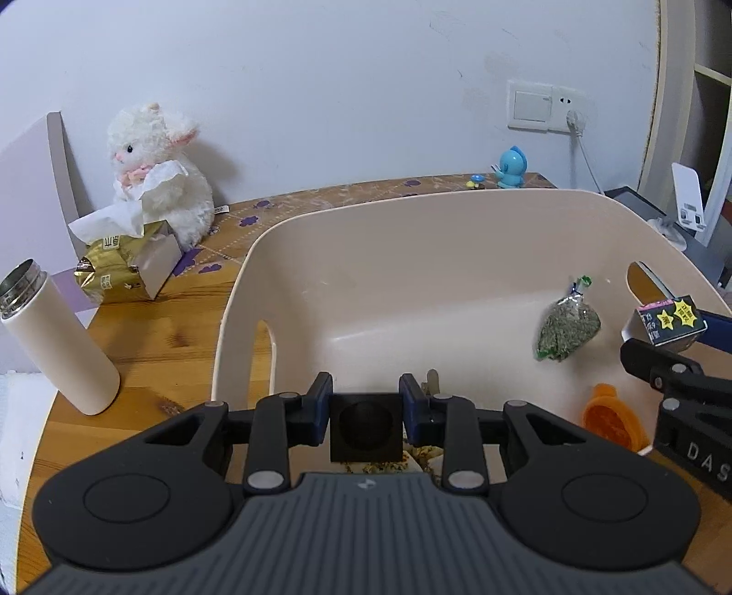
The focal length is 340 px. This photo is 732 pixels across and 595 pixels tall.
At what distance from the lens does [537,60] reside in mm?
416

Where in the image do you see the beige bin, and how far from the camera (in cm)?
[458, 215], 24.3 cm

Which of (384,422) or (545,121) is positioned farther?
(545,121)

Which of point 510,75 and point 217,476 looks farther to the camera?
point 510,75

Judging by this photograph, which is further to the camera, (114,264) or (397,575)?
(114,264)

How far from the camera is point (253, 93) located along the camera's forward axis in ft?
1.401

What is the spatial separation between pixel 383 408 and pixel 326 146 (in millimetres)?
473

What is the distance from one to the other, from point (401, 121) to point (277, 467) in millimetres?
534

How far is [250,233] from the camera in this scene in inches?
18.04

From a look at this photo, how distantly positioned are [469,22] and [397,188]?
30.7cm

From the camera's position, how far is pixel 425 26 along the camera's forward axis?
38.2 centimetres

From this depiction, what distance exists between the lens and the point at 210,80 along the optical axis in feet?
1.308

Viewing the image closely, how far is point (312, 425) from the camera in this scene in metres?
0.097

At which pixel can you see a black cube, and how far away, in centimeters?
(366, 427), 13.2 centimeters

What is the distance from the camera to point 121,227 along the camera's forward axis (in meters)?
0.342

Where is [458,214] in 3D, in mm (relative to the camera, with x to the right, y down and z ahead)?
(69, -63, 243)

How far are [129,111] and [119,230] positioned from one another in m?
0.175

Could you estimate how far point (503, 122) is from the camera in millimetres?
495

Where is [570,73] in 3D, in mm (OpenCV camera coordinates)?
(366, -403, 425)
